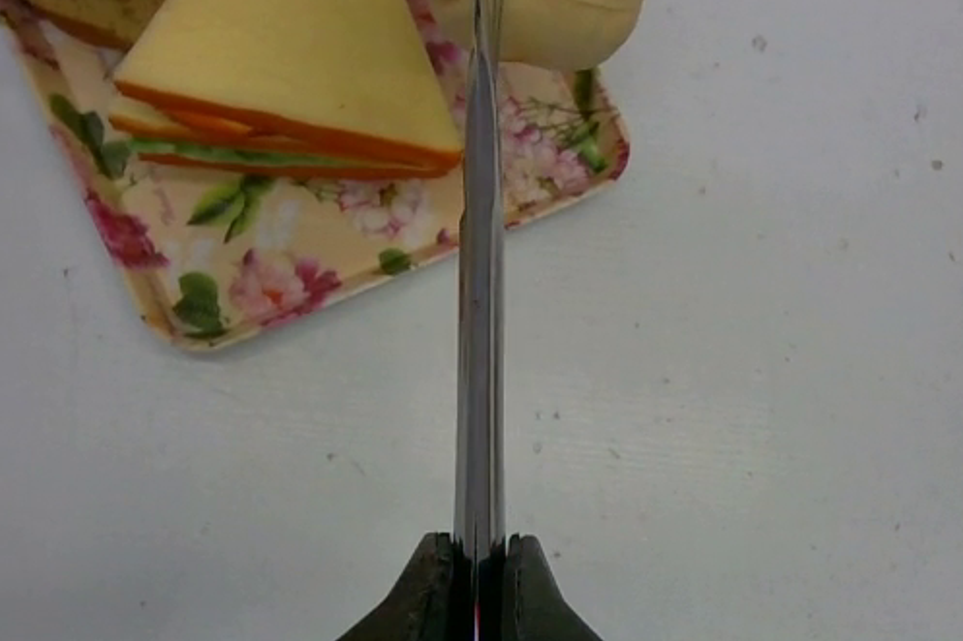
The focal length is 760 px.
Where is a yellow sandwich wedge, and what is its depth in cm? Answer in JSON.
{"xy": [285, 49], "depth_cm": 25.6}
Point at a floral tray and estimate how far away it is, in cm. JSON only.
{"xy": [295, 272], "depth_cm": 30.5}
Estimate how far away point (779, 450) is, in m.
0.34
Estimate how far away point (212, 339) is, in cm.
28.7
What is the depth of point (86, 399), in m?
0.29
